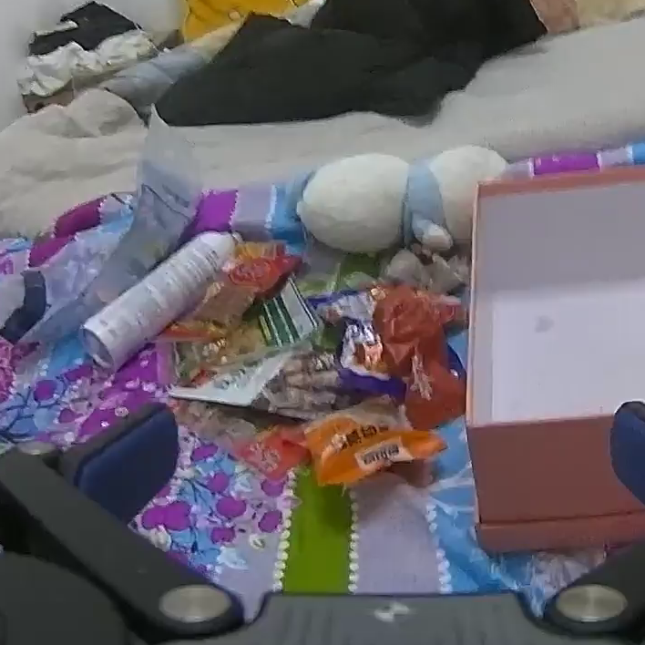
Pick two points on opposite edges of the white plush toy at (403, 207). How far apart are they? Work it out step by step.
Actual size ≈ 9.0 cm
Endpoints: (400, 159), (406, 244)
Size in pixels = √((406 - 400)² + (244 - 159)²) = 85 px
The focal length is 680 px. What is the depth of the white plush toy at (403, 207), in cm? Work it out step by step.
Distance from the camera = focal length · actual size / size in pixels = 680 · 9.0 / 85 = 72.0 cm
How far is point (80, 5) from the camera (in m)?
2.134
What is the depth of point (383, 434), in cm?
46.7
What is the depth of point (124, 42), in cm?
195.1
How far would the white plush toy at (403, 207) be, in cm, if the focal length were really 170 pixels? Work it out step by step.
Distance from the camera = focal length · actual size / size in pixels = 170 · 9.0 / 85 = 18.0 cm
